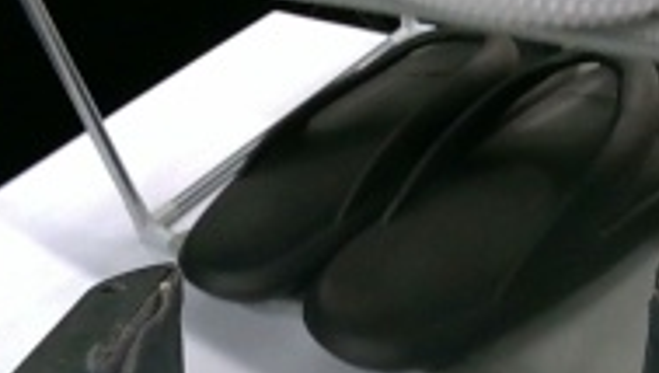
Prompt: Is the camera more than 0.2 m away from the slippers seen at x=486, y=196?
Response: yep

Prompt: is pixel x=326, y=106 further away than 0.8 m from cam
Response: nope

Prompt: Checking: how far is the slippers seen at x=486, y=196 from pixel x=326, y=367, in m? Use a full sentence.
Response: A straight line from the slippers seen at x=486, y=196 to pixel x=326, y=367 would be 0.114 m long.

